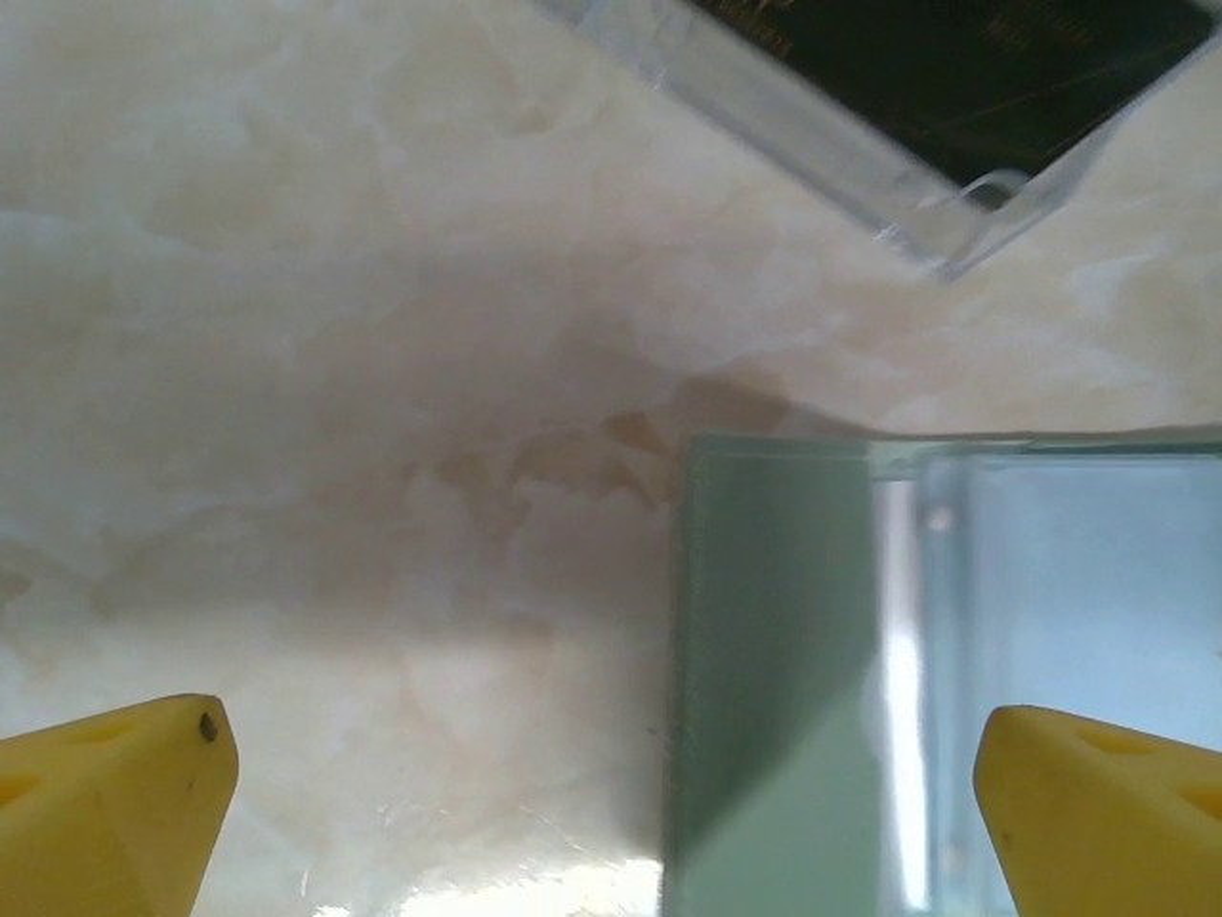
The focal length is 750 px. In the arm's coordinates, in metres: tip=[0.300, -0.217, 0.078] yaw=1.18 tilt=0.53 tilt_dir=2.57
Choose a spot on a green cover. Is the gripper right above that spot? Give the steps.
Green cover: pixel (774, 831)
Spot straight below the gripper: (572, 648)
Error right in the image ≈ 0.043 m
Error up in the image ≈ -0.039 m
Image right, in the arm's axes = (cos(yaw), sin(yaw)) = (cos(1.18), sin(1.18)) = (0.381, 0.925)
Image up, in the arm's axes = (-sin(yaw), cos(yaw)) = (-0.925, 0.381)
Move = error right * image right + error up * image up = 0.043 * (0.381, 0.925) + (-0.039) * (-0.925, 0.381) = (0.052, 0.025) m
Target = tip + move = (0.300, -0.217) + (0.052, 0.025) = (0.352, -0.192) m
Distance to move = sqrt(0.052^2 + 0.025^2) = 0.058 m
Lined up (within 0.02 m)? 0.058 >= 0.02, so no
